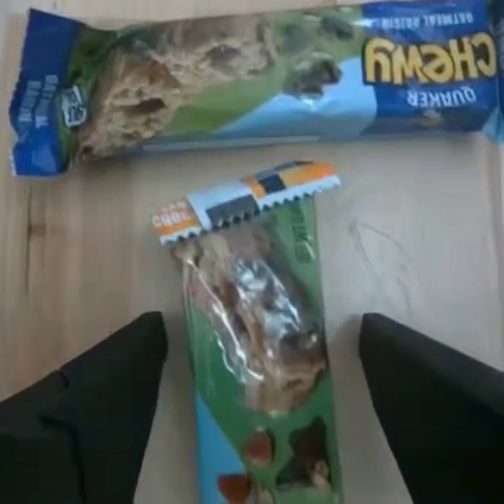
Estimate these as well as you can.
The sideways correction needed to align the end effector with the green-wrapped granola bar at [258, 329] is 0.2 cm to the left.
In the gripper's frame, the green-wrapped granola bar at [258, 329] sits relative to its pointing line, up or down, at 0.7 cm up.
